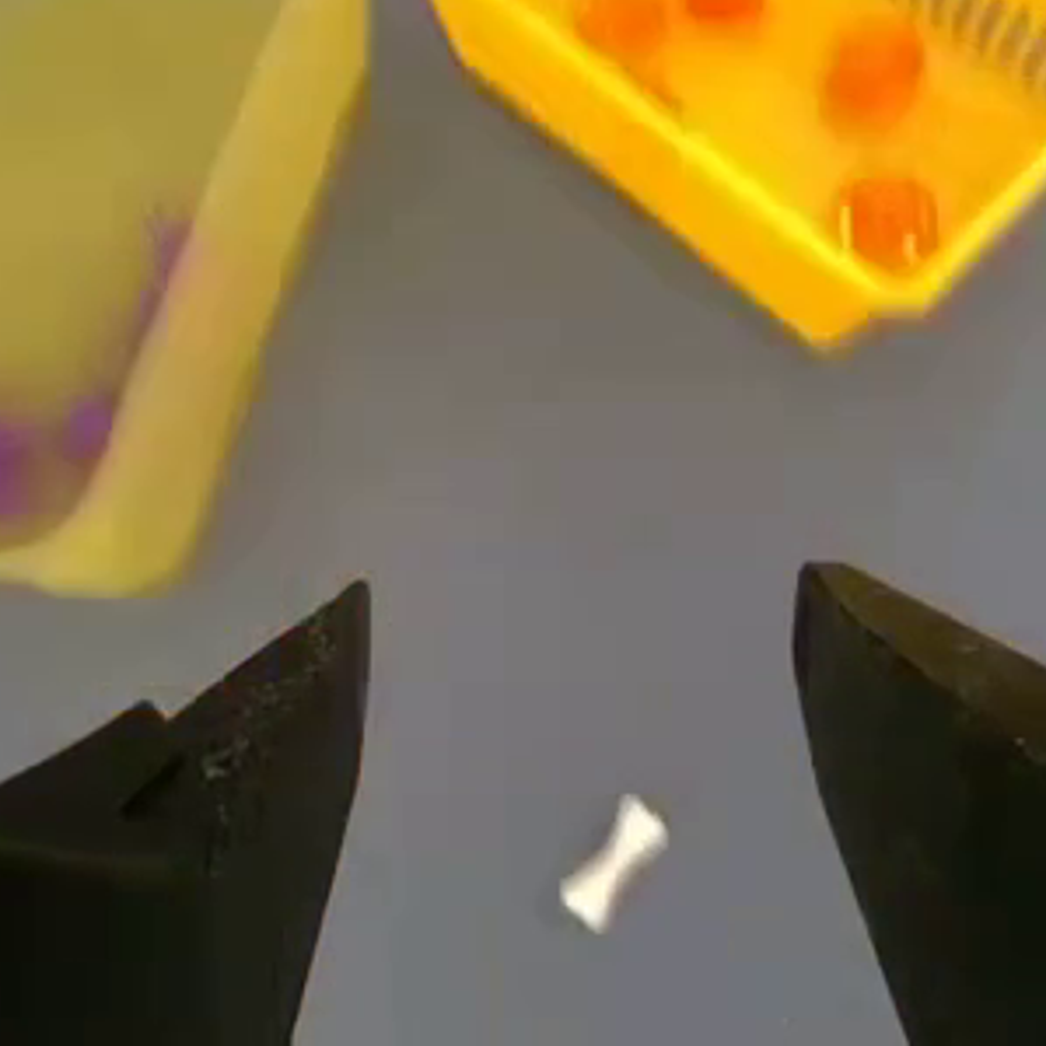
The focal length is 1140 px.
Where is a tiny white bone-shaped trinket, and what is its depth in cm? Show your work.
Pixel: (617, 865)
Edge pixels: (577, 914), (650, 812)
Size in pixels = sqrt((650 - 577)^2 + (914 - 812)^2) = 125 px
True size: about 2.5 cm
Depth = focal length * true size / size in pixels = 1140 * 2.5 / 125 = 22.8 cm
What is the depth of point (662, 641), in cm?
24.3
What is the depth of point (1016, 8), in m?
0.268
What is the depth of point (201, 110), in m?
0.298
